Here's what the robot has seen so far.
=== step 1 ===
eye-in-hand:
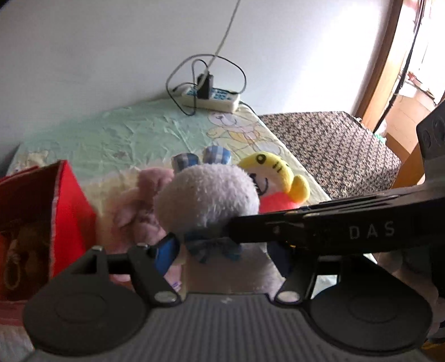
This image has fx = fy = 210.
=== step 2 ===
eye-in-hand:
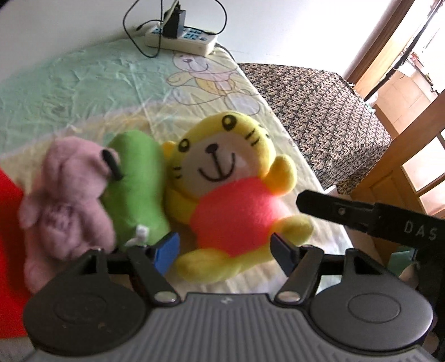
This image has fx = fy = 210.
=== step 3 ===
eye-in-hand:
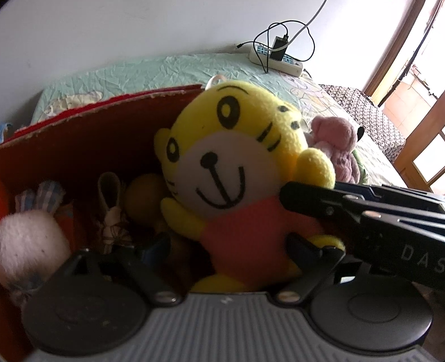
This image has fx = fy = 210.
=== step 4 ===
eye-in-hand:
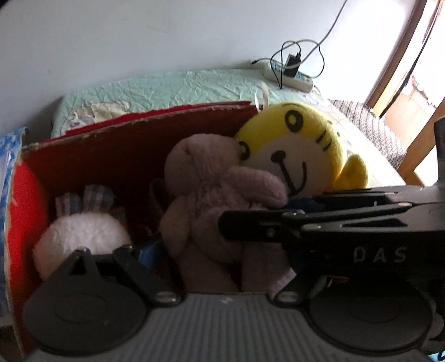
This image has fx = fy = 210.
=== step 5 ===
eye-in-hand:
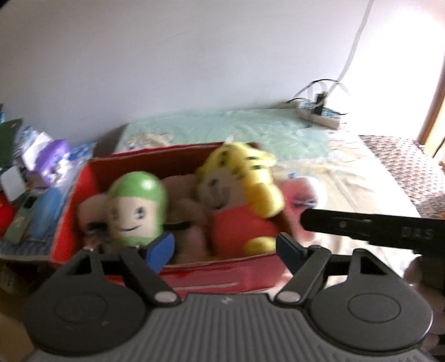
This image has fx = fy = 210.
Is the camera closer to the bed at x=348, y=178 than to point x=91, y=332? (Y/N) N
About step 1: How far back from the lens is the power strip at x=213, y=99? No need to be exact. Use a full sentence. The power strip at x=213, y=99 lies at roughly 561 millimetres from the camera.
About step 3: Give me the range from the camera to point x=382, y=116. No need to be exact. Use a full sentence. Point x=382, y=116 has a depth from the camera of 919 millimetres.
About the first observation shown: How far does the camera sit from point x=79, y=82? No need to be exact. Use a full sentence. From where the picture was taken, point x=79, y=82 is about 453 millimetres away.
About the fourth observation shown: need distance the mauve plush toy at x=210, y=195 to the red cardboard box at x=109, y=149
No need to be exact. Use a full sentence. The Euclidean distance from the mauve plush toy at x=210, y=195 to the red cardboard box at x=109, y=149 measures 107 millimetres.
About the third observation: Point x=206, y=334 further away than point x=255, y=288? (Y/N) N
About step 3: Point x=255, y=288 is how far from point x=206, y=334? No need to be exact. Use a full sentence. Between point x=206, y=334 and point x=255, y=288, the distance is 103 millimetres.
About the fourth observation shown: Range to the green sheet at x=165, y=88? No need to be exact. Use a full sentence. The green sheet at x=165, y=88 has a depth from the camera of 450 millimetres.
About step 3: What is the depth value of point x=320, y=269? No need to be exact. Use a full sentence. Along the camera's viewing axis, point x=320, y=269 is 73 millimetres out.
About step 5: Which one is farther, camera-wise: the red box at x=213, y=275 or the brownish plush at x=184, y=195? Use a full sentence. Comparing the brownish plush at x=184, y=195 and the red box at x=213, y=275, the more distant object is the brownish plush.
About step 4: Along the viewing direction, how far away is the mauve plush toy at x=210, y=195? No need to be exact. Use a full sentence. In camera coordinates, the mauve plush toy at x=210, y=195 has a depth of 136 millimetres.
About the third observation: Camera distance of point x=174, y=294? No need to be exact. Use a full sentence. Point x=174, y=294 has a depth from the camera of 60 millimetres.
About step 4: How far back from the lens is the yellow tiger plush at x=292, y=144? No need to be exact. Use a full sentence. Seen from the camera, the yellow tiger plush at x=292, y=144 lies at a depth of 157 millimetres.
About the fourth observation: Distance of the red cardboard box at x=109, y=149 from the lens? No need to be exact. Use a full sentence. From the lens, the red cardboard box at x=109, y=149 is about 168 millimetres away.
